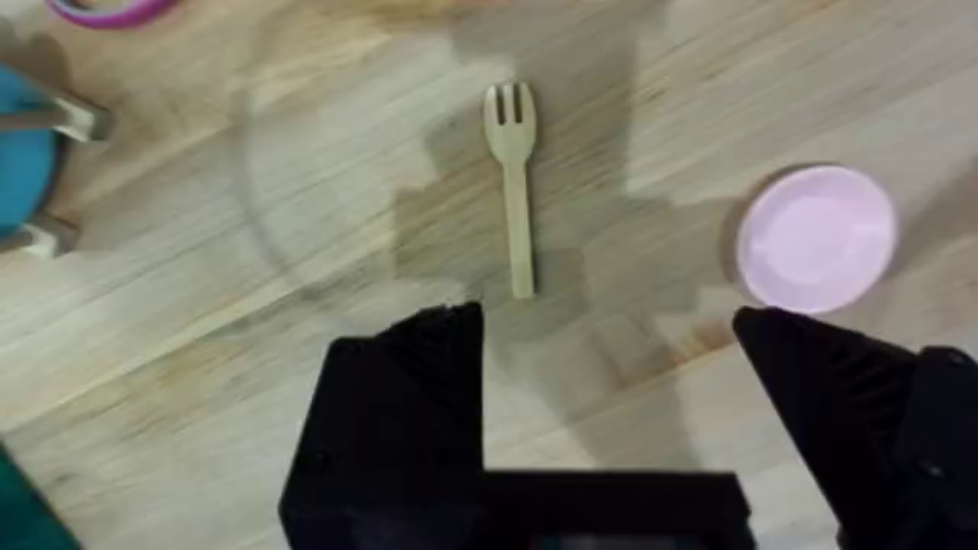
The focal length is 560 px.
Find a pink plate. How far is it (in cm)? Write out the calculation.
Location: (818, 236)
Endpoints: (735, 239), (897, 239)
Span in the image = 897 − 735 = 162 px
Real span ≈ 8.6 cm
Depth = focal length × real span / span in the image = 560 × 8.6 / 162 = 29.7 cm
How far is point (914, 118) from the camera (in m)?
0.280
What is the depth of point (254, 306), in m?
0.314
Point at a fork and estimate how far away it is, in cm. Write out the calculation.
Location: (515, 184)
Endpoints: (510, 81), (510, 284)
Span in the image = 284 − 81 = 203 px
Real span ≈ 10.6 cm
Depth = focal length × real span / span in the image = 560 × 10.6 / 203 = 29.2 cm
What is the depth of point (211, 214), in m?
0.299
